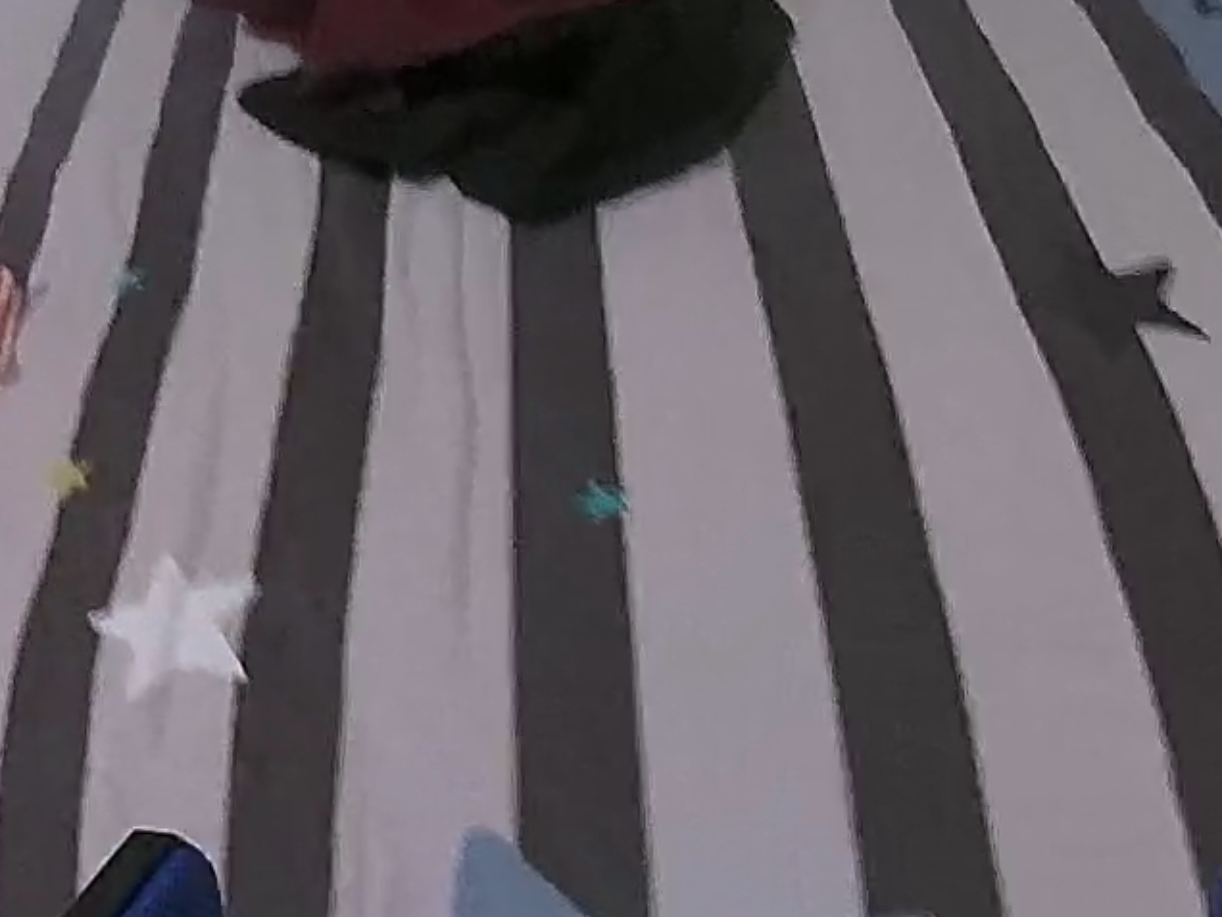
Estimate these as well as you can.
Question: How far do you reckon the small white star at (181, 629) is from the dark garment at (554, 118)? I need it in mm. Format: JSON
Answer: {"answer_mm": 275}

Question: How much does the dark garment at (554, 118) measure along its longest side? I need it in mm. Format: JSON
Answer: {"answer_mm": 218}

